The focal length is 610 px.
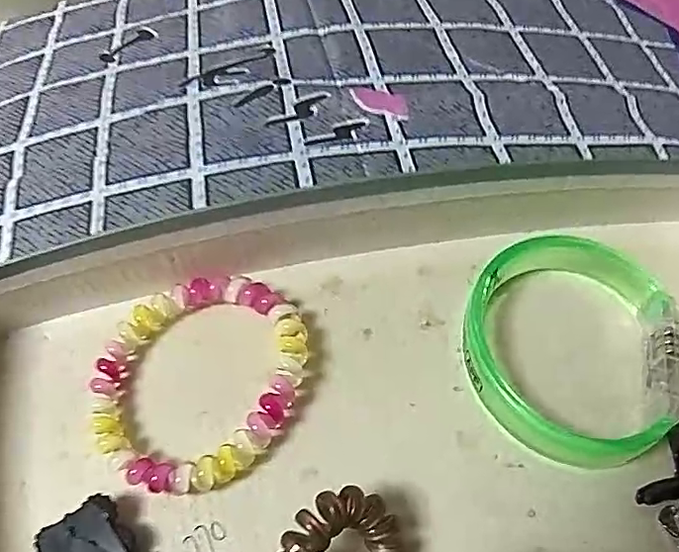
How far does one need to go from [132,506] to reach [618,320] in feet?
0.552

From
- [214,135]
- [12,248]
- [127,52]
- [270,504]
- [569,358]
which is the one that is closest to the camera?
[270,504]

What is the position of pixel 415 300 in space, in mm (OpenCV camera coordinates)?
(24, 7, 196)

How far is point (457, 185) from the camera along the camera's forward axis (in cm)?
18.8

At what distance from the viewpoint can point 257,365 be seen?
0.598ft

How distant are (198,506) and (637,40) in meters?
0.326

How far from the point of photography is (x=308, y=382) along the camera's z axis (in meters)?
0.179

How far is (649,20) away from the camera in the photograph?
12.53 inches

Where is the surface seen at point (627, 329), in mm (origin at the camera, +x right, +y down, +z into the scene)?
(98, 13, 194)

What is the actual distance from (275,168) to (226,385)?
9.2cm

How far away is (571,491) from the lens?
0.162 metres

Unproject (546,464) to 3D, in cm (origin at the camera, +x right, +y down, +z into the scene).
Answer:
(6.2, 5.2, 16.6)

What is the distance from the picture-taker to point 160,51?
0.921 feet

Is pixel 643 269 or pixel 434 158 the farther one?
pixel 434 158

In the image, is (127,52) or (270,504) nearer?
(270,504)

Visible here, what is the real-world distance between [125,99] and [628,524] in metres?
0.257

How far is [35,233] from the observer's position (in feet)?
0.716

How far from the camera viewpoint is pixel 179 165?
0.767 feet

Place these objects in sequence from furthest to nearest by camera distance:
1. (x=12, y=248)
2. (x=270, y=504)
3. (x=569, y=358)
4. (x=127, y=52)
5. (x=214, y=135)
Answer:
(x=127, y=52) > (x=214, y=135) > (x=12, y=248) > (x=569, y=358) > (x=270, y=504)

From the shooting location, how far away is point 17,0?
48.5cm

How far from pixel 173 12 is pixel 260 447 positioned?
0.815 feet

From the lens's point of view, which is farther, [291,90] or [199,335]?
[291,90]
